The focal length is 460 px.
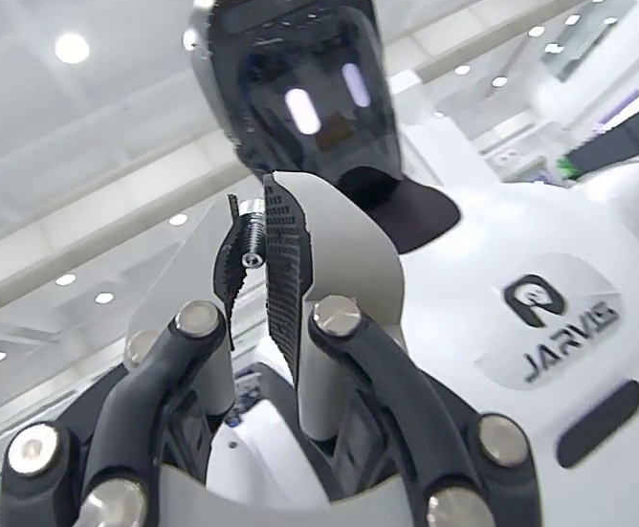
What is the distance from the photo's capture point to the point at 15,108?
3.61 metres

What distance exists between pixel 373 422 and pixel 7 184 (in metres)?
5.21

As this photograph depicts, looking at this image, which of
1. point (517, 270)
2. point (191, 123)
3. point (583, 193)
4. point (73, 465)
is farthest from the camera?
point (191, 123)

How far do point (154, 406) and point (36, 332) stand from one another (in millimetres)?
6836

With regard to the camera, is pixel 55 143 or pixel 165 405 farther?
pixel 55 143

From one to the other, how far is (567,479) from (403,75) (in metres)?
4.83

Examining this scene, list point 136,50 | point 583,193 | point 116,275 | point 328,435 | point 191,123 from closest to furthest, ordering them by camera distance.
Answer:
point 328,435 < point 583,193 < point 136,50 < point 191,123 < point 116,275

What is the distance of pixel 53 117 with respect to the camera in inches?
152.64

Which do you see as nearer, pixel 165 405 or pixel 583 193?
pixel 165 405

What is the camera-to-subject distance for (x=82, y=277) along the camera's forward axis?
17.177 ft

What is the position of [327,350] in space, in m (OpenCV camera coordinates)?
(0.000, 0.016, 0.086)

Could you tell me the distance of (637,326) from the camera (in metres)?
0.28

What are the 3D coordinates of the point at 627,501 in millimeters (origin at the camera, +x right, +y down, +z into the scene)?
(168, 132, 267)

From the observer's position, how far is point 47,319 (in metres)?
5.68

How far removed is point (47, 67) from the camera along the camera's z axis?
3.43m

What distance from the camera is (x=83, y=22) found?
3.29 metres

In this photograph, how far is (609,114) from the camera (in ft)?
18.34

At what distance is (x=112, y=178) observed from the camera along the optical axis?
4.69 meters

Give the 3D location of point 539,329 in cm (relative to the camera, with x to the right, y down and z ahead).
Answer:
(12.3, 3.9, 27.2)

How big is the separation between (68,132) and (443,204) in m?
4.62

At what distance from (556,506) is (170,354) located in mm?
264

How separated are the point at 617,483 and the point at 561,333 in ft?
0.28

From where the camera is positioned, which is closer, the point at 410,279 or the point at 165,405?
the point at 165,405
